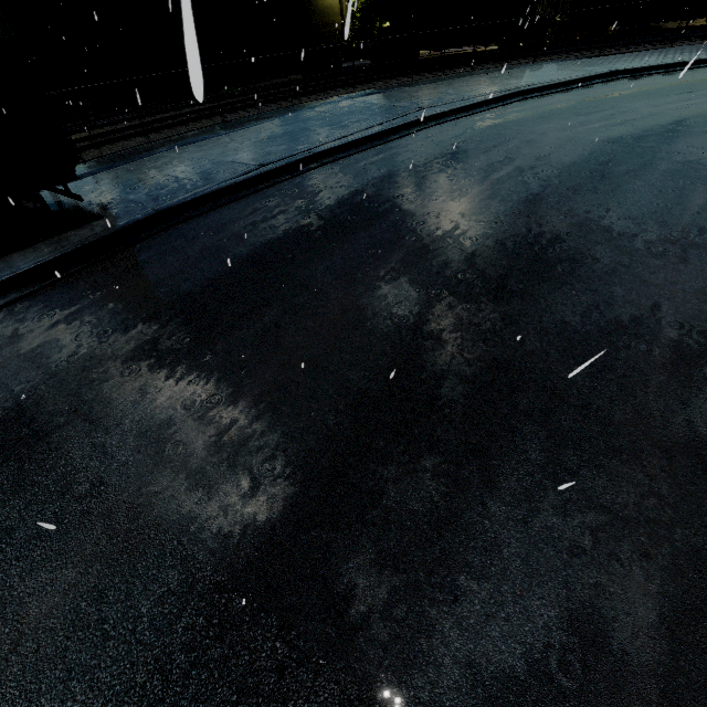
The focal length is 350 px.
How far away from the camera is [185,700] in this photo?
2.21m

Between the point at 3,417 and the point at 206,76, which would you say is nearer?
the point at 3,417

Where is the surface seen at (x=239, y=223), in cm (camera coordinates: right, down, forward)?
(-252, -286, 780)

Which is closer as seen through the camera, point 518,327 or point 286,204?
point 518,327

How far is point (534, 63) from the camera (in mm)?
21688

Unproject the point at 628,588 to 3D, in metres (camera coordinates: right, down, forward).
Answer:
(1.87, 1.60, 2.41)

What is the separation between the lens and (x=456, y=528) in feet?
9.17

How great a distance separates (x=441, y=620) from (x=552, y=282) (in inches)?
178

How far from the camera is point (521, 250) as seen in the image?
5.80 metres

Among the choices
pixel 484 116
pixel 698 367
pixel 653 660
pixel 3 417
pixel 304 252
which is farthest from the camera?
pixel 484 116

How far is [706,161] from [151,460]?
39.1 ft

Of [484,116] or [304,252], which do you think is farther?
[484,116]

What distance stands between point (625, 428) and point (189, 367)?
4.80 metres

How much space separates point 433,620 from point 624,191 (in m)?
8.43

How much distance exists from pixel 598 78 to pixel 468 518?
21.4m

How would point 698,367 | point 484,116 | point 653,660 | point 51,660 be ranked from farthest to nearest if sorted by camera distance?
point 484,116, point 698,367, point 51,660, point 653,660

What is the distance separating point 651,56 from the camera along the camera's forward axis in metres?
18.1

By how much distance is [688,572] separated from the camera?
2.45m

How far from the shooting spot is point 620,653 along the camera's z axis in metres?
2.18

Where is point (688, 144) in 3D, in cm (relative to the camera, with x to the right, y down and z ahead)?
(827, -516, 872)

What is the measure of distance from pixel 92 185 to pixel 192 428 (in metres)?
10.5

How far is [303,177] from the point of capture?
32.1ft

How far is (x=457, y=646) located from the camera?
228 cm
